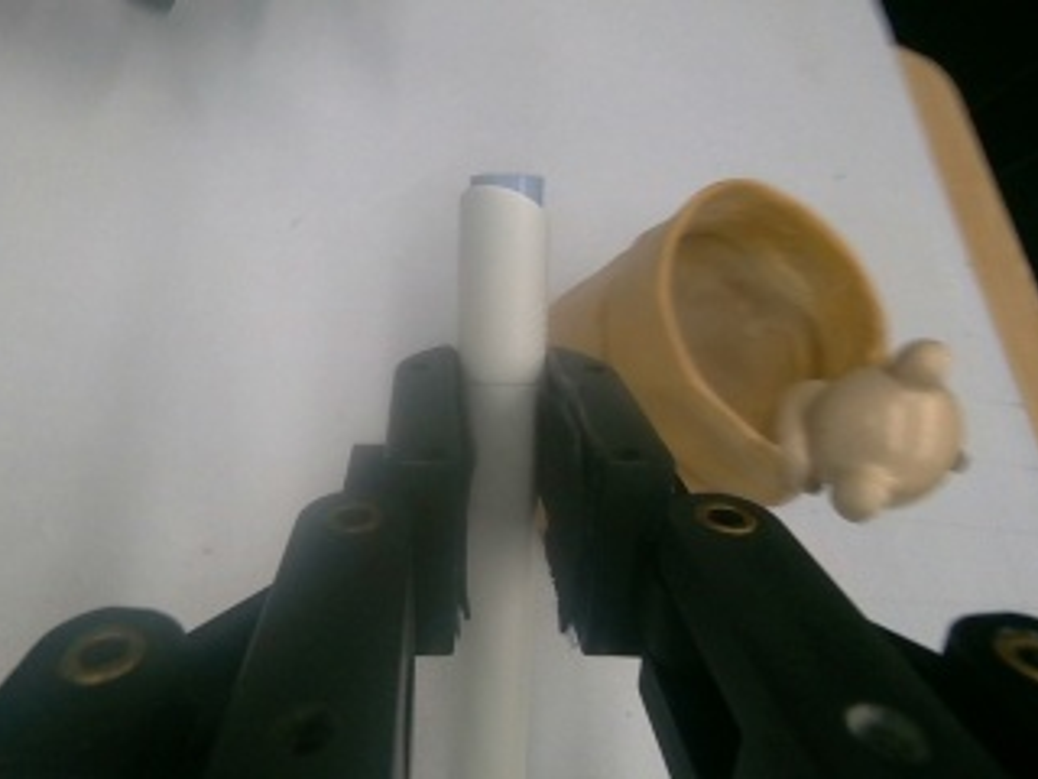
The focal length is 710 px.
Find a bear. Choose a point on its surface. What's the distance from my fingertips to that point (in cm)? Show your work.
Where the fingertips would meet: pixel (498, 430), depth ≈ 11.2 cm
Bear: pixel (880, 426), depth ≈ 12.6 cm
Ahead = object depth − fingertip depth = 12.6 − 11.2 = 1.4 cm
Right of the fingertips ≈ 7.0 cm
Down from the fingertips ≈ 0.0 cm
Distance = √(ahead² + right² + down²) = √(1.4² + 7.0² + 0.0²) = 7.1 cm
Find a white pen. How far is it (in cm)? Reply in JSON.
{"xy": [504, 404], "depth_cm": 9.6}
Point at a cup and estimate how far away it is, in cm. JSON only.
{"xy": [731, 348], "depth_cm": 19.5}
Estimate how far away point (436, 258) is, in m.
0.225
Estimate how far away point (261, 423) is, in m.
0.182
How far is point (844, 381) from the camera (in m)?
0.136
